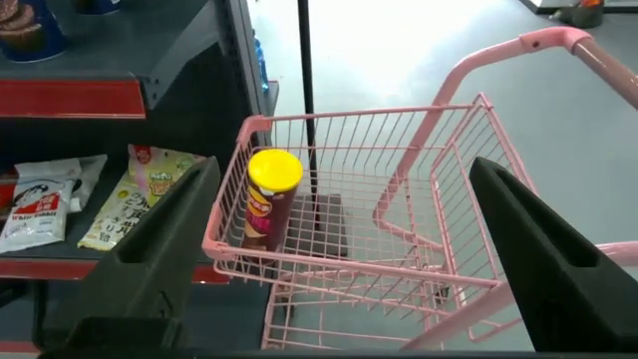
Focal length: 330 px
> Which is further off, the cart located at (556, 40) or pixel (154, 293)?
The cart located at (556, 40)
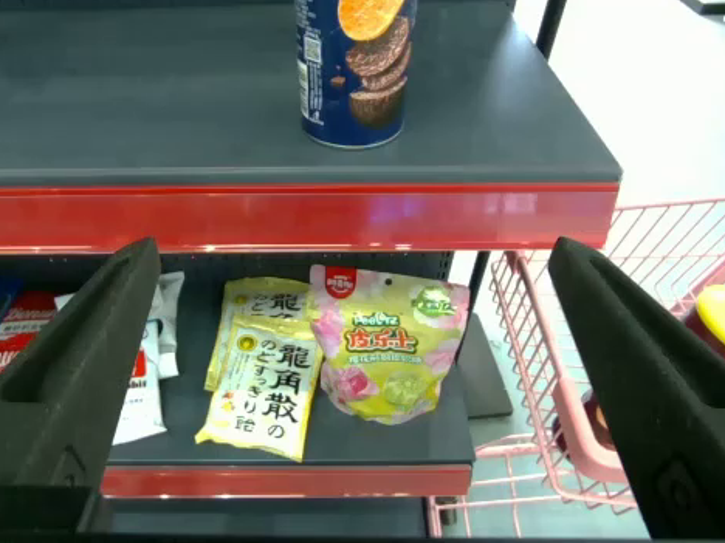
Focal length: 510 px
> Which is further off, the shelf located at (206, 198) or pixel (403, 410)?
Pixel (403, 410)
